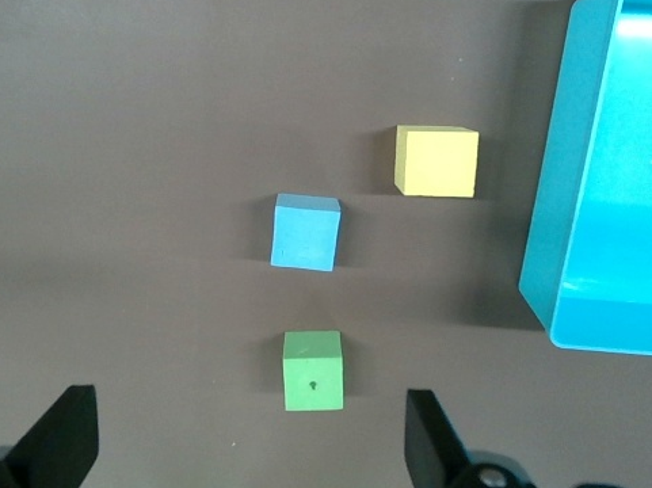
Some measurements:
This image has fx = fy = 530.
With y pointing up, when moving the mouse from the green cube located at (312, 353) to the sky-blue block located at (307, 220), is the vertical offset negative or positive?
positive
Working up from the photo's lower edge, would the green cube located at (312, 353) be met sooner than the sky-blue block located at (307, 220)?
yes
